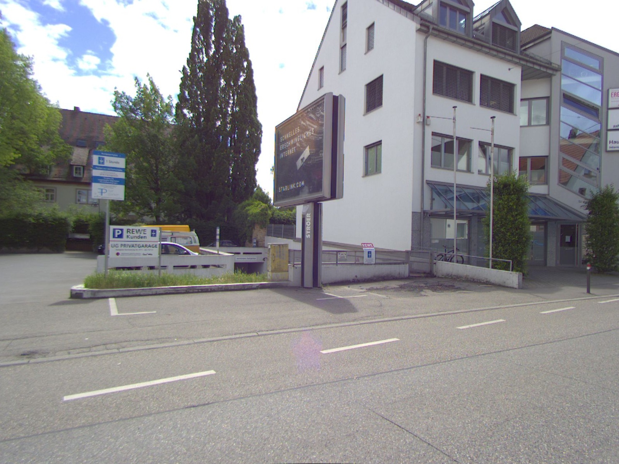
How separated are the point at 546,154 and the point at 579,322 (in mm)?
17048

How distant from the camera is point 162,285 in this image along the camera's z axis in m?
9.93

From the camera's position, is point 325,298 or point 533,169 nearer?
point 325,298

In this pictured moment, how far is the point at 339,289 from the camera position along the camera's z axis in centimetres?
1065

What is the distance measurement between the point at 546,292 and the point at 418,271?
479 cm

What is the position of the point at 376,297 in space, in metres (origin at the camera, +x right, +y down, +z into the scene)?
(1.64, 1.55, 9.31)

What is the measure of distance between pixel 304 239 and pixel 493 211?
788cm

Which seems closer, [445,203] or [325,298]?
[325,298]

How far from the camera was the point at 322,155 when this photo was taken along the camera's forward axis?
34.4 ft

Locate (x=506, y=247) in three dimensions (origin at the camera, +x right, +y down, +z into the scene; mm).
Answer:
(7522, 579, 14397)

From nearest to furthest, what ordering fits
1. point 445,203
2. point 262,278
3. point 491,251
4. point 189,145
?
point 262,278, point 491,251, point 445,203, point 189,145

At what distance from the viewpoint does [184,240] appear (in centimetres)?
2104

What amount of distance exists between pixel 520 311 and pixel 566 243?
15.6 m

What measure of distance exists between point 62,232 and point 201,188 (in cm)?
1437

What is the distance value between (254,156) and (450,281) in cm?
3503

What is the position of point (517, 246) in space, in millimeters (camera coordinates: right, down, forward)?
(7830, 535, 14132)

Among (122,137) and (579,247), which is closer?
(579,247)

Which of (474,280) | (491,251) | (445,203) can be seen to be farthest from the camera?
(445,203)

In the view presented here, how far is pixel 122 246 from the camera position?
1007 cm

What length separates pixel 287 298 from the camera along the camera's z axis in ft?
29.6

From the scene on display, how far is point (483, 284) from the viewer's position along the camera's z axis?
1168 cm

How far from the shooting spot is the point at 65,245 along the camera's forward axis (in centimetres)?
3690

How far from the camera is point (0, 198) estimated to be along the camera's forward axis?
33.6m
